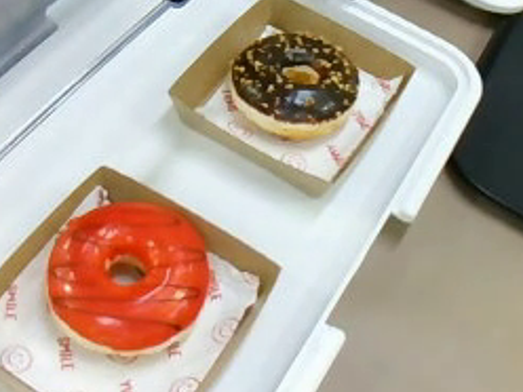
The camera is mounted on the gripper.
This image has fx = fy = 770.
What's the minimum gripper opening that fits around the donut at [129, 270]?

9 cm.

